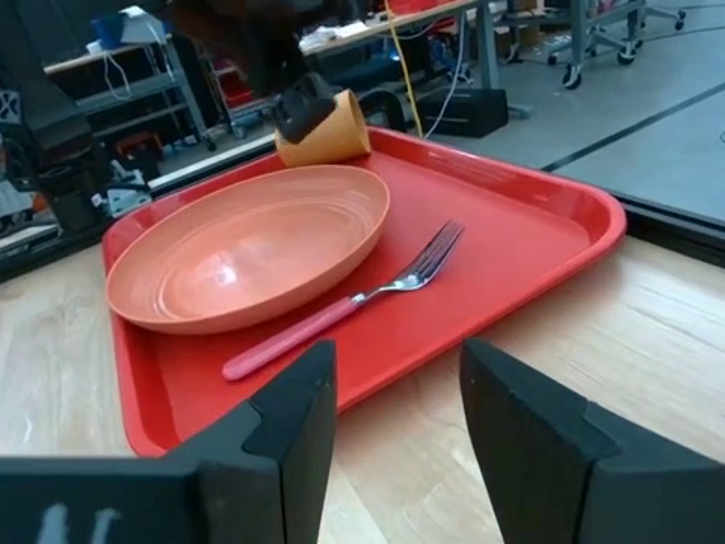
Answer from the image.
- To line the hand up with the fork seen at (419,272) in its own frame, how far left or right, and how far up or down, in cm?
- 3.9 cm right, then 6.6 cm down
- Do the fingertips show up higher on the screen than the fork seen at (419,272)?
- no
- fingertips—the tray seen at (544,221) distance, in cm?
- 30.7 cm
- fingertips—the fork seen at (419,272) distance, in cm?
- 24.6 cm
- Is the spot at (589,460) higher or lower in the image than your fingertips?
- lower
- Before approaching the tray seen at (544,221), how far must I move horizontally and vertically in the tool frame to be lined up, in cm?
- 13.9 cm right, then 3.7 cm down
